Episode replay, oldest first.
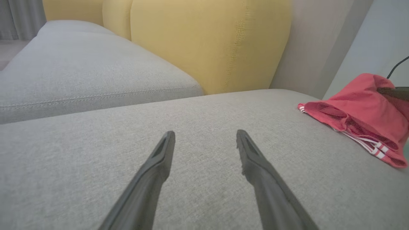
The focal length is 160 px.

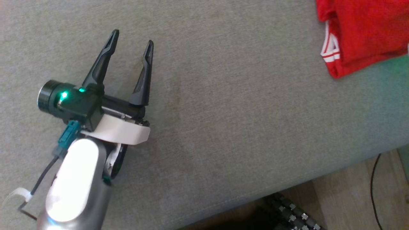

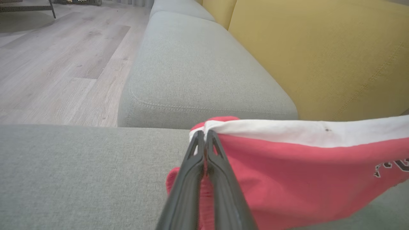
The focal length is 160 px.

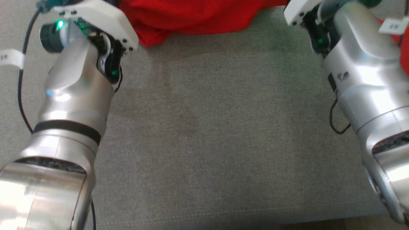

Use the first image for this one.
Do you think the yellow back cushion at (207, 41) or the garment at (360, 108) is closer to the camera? garment
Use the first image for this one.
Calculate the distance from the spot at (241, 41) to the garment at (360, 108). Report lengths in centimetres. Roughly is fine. 35
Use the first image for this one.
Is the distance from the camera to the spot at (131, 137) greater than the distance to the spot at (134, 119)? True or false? False.
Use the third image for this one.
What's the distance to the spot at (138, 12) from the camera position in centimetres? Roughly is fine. 239
